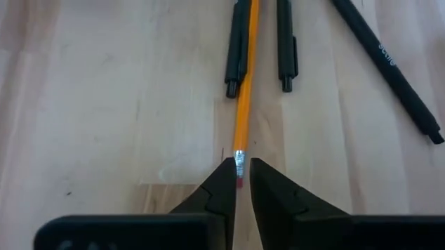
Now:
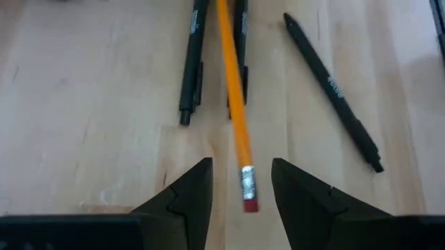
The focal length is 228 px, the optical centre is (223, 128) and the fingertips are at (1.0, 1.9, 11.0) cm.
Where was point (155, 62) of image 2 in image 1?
[199, 34]
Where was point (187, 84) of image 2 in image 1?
[232, 55]
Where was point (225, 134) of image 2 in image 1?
[279, 107]
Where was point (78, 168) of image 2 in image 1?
[134, 145]
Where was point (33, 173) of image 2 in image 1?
[90, 151]
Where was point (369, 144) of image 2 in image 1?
[426, 114]
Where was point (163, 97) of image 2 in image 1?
[211, 70]
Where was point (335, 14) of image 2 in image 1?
out of view
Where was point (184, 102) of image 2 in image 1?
[230, 74]
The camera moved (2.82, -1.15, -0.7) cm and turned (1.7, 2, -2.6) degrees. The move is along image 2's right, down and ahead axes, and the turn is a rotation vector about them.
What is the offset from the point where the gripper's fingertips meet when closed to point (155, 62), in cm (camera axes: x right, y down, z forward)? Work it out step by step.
Same point in image 1: (199, 34)
Lens distortion: small
Without the rotation = (199, 34) rotated by (-1.7, -2, 2.6) degrees = (195, 40)
Parallax in x = 195 − 155 = 40 px
Pixels from centre = 195 − 223 = -28 px
Depth = (focal length × move right − pixels from centre × move ahead) / parallax = (228 × 2.82 − (-28) × (-0.7)) / 40 = (642.96 − 19.6) / 40 = 623.36 / 40 = 15.6 cm
Right of the camera = (x − centre x) × depth / focal length = (155 − 223) × 15.6 / 228 = -4.7 cm
Down from the camera = (y − centre y) × depth / focal length = (62 − 128) × 15.6 / 228 = -4.5 cm
From the fingertips = (right, down, depth) − fingertips = (-4.7, -4.5, 15.6) − (1.0, 1.9, 11.0) = (-5.7, -6.4, 4.6) cm
Between the fingers? no
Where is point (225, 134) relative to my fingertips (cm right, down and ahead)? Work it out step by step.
Same point in image 1: (279, 107)
Lens distortion: small
Without the rotation = (279, 107) rotated by (-1.7, -2, 2.6) degrees = (271, 116)
Parallax in x = 271 − 225 = 46 px
Pixels from centre = 271 − 223 = 48 px
Depth = (focal length × move right − pixels from centre × move ahead) / parallax = (228 × 2.82 − 48 × (-0.7)) / 46 = (642.96 − (-33.6)) / 46 = 676.56 / 46 = 14.7 cm
Right of the camera = (x − centre x) × depth / focal length = (225 − 223) × 14.7 / 228 = 0.1 cm
Down from the camera = (y − centre y) × depth / focal length = (134 − 128) × 14.7 / 228 = 0.4 cm
From the fingertips = (right, down, depth) − fingertips = (0.1, 0.4, 14.7) − (1.0, 1.9, 11.0) = (-0.9, -1.5, 3.7) cm
Between the fingers? no
